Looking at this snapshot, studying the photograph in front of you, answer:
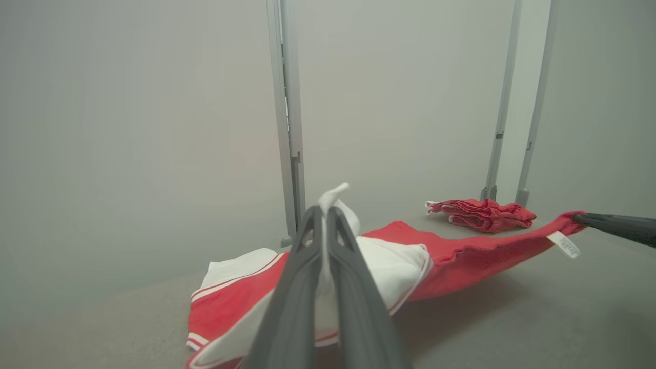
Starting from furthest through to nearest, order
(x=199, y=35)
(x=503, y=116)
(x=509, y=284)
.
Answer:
(x=503, y=116)
(x=199, y=35)
(x=509, y=284)

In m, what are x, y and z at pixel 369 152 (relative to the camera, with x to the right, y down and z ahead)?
(0.146, -0.091, 0.861)

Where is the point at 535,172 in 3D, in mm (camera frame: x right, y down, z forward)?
(895, -28, 1063)

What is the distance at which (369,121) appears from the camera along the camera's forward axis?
2.727ft

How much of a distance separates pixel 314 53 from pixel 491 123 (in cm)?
88.5

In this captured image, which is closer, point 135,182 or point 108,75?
point 108,75

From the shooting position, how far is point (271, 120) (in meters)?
0.681

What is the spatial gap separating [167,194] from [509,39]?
4.545 feet

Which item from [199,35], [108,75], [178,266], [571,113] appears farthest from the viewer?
[571,113]

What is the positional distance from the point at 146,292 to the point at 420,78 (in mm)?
945

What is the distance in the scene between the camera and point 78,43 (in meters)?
0.461

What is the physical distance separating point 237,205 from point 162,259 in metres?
0.223

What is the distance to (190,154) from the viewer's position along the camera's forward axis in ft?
1.989

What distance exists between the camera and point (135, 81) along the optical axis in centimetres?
52.1

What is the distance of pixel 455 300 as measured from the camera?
317 millimetres

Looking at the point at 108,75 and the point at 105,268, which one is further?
the point at 105,268

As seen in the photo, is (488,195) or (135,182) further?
(488,195)

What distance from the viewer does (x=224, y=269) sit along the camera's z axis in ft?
1.363

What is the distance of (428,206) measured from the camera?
1.922ft

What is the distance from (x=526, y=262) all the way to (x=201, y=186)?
684mm

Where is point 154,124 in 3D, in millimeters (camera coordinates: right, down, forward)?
(-384, -122, 556)

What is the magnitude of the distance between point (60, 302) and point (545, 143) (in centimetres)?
163.2

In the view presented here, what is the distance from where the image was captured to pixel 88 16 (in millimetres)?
458
